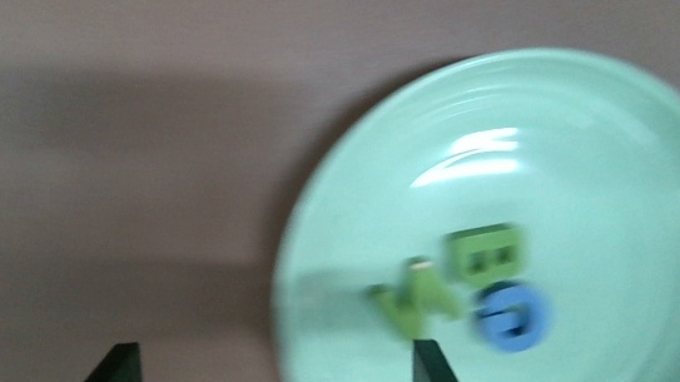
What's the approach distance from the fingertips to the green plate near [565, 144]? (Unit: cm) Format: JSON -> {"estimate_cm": 4.7}
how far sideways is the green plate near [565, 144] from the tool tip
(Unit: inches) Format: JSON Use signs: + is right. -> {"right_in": 4.7}
